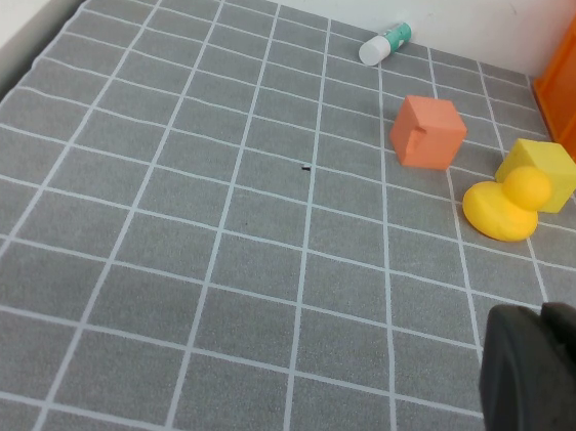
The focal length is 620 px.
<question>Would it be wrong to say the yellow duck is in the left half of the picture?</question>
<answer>yes</answer>
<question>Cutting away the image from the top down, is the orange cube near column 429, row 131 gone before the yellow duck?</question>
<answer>yes</answer>
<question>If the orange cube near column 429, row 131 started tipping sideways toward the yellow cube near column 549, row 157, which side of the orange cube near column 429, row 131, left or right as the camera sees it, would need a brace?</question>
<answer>right</answer>
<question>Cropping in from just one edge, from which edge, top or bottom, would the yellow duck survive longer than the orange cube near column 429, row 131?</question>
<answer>top</answer>
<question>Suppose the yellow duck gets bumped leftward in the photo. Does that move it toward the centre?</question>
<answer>yes</answer>
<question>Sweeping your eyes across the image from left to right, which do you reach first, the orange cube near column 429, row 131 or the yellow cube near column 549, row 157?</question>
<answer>the orange cube</answer>
